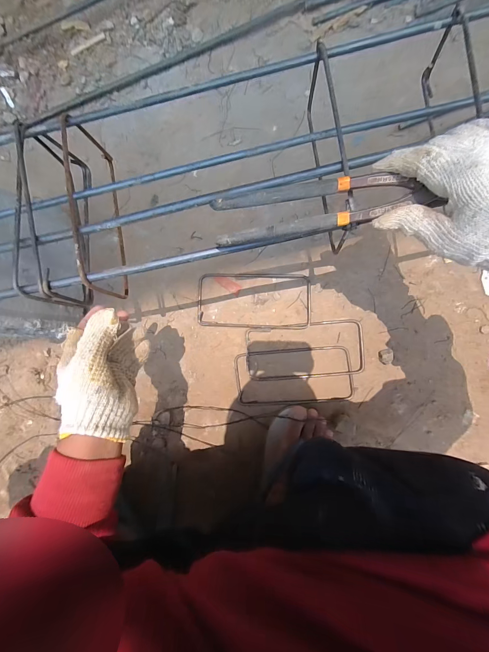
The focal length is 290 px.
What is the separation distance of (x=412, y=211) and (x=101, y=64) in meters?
0.627

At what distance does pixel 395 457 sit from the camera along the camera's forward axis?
0.207 metres

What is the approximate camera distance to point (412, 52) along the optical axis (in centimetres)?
44.7

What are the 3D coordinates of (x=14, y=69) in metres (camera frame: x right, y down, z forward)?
(-0.429, -0.479, 0.555)

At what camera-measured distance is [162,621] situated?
180 millimetres

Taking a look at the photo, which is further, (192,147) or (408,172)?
(192,147)

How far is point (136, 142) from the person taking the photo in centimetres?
52.8

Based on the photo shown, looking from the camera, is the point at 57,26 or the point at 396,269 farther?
the point at 57,26

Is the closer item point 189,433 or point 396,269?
point 396,269

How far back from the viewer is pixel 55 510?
0.853 ft

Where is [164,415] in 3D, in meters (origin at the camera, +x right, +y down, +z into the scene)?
(-0.146, 0.166, 0.548)

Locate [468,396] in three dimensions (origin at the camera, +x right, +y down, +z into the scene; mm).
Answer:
(360, 114, 463)

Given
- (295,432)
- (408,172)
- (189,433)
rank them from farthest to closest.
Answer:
1. (189,433)
2. (295,432)
3. (408,172)

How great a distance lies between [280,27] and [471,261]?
55.0 centimetres

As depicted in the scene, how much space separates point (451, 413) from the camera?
466 mm

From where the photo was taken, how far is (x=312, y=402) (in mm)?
499

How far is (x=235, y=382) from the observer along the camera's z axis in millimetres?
522

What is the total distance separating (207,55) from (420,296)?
556 mm

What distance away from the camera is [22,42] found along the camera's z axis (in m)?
0.551

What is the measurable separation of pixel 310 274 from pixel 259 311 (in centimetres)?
10.8

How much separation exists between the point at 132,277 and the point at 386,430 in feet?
1.658

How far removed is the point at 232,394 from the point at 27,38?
0.757 meters

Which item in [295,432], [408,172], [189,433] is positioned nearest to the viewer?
[408,172]
